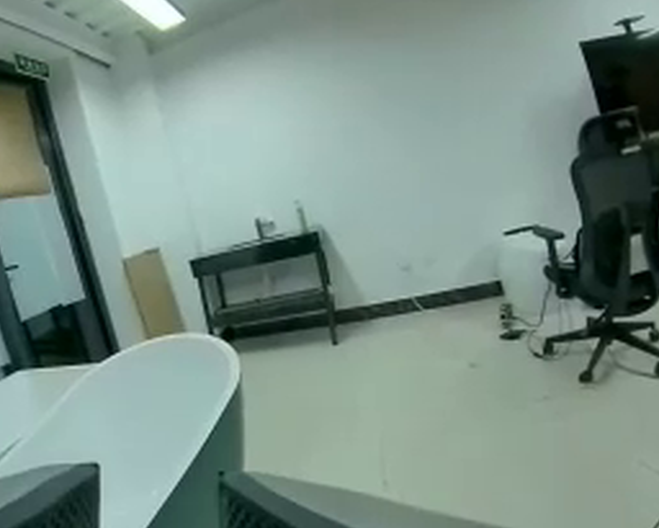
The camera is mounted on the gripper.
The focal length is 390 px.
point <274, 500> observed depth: 0.1 m
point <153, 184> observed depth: 2.9 m
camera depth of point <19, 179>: 1.9 m
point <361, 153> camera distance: 3.0 m
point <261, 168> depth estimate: 3.1 m
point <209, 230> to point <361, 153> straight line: 1.4 m
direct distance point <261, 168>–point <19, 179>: 1.8 m
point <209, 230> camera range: 3.2 m
